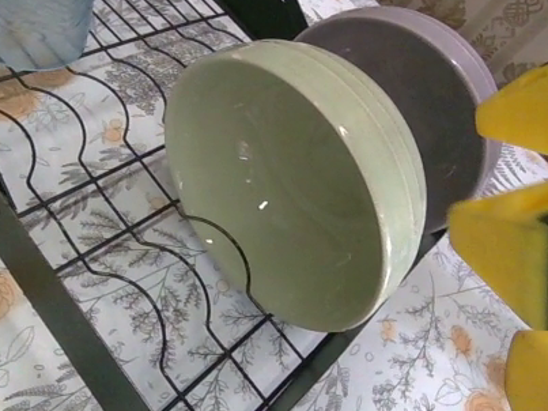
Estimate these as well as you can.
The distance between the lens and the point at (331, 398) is 33.8 cm.
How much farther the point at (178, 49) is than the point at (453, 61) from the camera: 15.4 cm.
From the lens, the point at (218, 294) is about 33.7 cm away.
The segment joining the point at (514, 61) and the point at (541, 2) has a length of 7.4 cm.
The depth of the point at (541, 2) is 61.0 cm.
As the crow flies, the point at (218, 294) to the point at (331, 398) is 9.4 cm.
